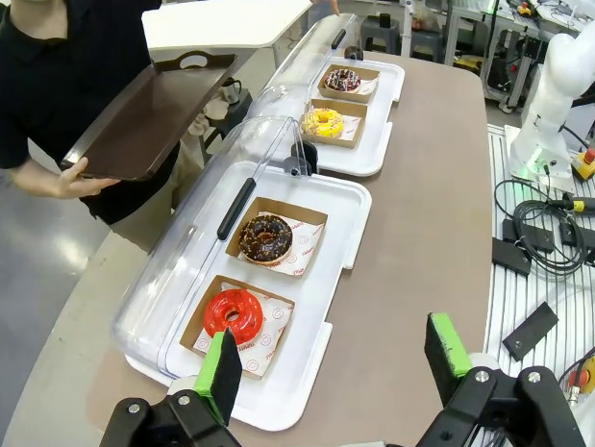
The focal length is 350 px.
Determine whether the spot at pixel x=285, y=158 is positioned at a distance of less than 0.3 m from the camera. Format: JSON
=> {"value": false}
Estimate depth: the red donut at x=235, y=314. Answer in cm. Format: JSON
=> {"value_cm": 53.4}
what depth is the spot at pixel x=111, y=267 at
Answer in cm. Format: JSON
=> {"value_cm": 162.5}
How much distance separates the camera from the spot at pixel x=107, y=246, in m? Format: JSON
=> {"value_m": 1.708}
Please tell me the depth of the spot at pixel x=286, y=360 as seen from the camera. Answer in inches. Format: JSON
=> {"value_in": 19.2}
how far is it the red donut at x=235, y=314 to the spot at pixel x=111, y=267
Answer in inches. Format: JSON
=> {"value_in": 54.9}
